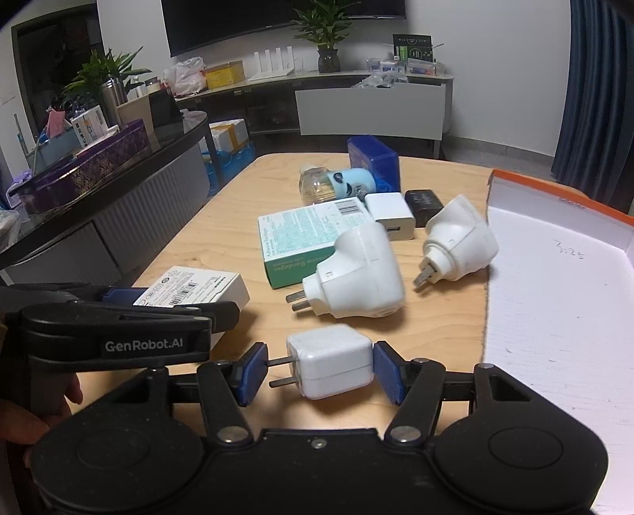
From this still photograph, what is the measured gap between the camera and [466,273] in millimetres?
233

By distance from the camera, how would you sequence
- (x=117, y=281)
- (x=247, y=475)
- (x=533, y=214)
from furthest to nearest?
(x=117, y=281), (x=533, y=214), (x=247, y=475)

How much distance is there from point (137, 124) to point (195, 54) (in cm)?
146.8

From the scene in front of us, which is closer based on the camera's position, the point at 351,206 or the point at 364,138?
the point at 351,206

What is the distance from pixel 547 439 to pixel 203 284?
0.660ft

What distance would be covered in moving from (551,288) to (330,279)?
0.202 m

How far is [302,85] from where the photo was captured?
1.124 meters

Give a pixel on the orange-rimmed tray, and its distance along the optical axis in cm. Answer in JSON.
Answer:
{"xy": [555, 189], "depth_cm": 24.8}

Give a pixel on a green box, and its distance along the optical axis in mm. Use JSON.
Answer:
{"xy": [301, 237], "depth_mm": 239}

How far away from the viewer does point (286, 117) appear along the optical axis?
1.291 m

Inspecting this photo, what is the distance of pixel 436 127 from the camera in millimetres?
1002

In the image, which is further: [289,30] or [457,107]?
[457,107]

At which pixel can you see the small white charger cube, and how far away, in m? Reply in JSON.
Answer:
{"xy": [331, 365], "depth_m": 0.126}

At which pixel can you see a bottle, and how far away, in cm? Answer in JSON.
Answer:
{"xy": [337, 184], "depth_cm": 28.4}

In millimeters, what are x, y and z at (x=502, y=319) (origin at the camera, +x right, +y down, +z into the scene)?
(139, 32, 193)

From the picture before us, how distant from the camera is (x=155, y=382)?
7.7 cm

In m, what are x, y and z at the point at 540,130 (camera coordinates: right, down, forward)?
(1.252, -0.837, 1.160)

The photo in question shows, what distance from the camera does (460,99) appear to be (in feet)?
4.084

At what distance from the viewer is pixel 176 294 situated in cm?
19.1

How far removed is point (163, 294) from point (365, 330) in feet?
0.484

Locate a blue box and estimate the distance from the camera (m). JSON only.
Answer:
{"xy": [375, 162], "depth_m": 0.289}

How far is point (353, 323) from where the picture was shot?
0.690 feet
